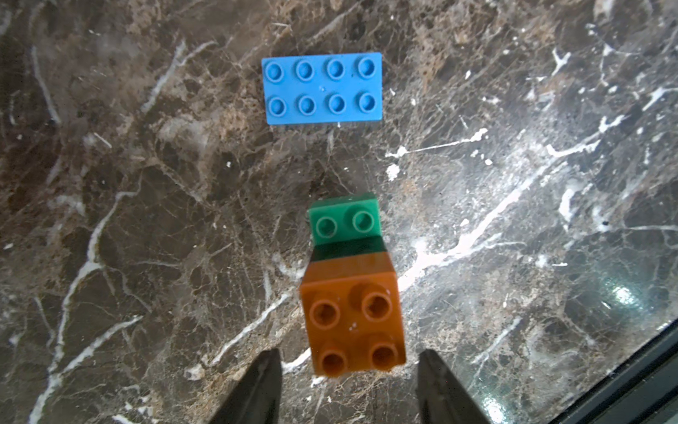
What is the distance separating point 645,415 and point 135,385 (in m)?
0.394

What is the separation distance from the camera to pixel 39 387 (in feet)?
0.723

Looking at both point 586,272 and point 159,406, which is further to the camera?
point 159,406

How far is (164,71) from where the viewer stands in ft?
0.550

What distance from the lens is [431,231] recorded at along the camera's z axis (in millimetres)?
181

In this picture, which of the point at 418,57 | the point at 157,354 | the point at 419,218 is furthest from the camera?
the point at 157,354

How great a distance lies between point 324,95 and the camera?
5.81 inches

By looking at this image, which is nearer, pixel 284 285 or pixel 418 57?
pixel 418 57

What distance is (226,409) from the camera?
0.070 meters

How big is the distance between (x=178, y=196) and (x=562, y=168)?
0.813 ft

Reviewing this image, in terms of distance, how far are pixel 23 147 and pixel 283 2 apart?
0.612 feet

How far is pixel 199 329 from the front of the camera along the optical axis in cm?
20.4

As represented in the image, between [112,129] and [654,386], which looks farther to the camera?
[654,386]

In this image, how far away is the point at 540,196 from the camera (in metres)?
0.174

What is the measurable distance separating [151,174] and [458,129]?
19.7 centimetres

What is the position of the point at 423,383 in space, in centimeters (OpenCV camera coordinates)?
(2.8, 5.2, 8.9)

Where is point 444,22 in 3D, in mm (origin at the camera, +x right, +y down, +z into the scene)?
(61, -102, 155)

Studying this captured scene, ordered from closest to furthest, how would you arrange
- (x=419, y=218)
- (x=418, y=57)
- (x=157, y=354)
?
(x=418, y=57) < (x=419, y=218) < (x=157, y=354)

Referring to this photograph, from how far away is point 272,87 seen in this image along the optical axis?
0.485 feet

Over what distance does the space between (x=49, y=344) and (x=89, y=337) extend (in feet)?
0.104

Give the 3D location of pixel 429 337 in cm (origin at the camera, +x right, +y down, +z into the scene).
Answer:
(6.6, 8.6, 19.8)

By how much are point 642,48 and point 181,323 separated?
339mm

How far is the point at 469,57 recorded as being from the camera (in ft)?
0.519
